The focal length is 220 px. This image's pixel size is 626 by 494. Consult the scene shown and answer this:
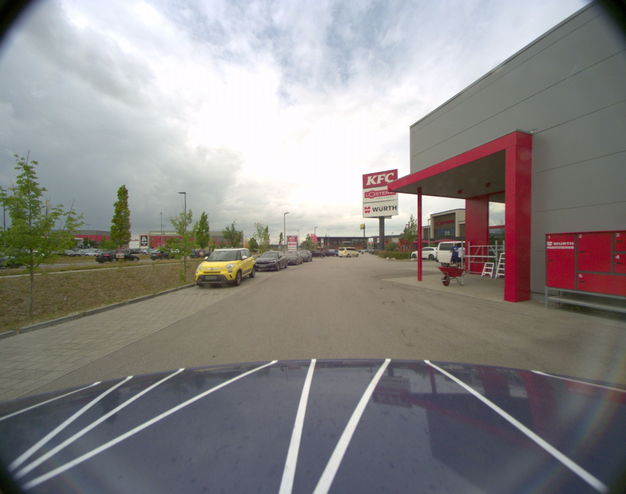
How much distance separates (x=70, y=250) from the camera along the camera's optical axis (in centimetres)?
848

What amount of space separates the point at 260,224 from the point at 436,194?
22947 mm

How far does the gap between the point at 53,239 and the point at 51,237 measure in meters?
0.21

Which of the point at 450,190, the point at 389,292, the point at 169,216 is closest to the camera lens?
the point at 389,292

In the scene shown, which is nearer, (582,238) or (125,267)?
(582,238)

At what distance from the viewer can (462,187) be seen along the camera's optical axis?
891 centimetres

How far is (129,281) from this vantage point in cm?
1453

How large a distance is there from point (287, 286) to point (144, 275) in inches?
508

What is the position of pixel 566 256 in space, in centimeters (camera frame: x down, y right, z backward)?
(15, 527, -459)

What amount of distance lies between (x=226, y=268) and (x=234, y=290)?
3.24ft

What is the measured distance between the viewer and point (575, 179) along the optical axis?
490 centimetres

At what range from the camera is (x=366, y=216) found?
5298 cm

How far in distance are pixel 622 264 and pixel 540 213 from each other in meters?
1.94

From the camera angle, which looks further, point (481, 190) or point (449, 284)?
point (481, 190)

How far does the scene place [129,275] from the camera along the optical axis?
15.1 meters

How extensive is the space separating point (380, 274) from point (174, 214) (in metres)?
14.2

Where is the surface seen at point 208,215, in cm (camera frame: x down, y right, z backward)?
(-478, -1488, -3090)

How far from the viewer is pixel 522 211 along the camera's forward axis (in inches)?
217

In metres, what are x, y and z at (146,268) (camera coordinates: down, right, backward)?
(1.49, -13.17, -17.29)

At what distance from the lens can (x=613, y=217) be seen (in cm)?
444

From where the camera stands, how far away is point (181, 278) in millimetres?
15346

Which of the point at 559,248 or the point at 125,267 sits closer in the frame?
the point at 559,248

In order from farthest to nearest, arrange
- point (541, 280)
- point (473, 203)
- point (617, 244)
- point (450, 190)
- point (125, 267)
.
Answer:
point (125, 267) > point (473, 203) > point (450, 190) > point (541, 280) > point (617, 244)
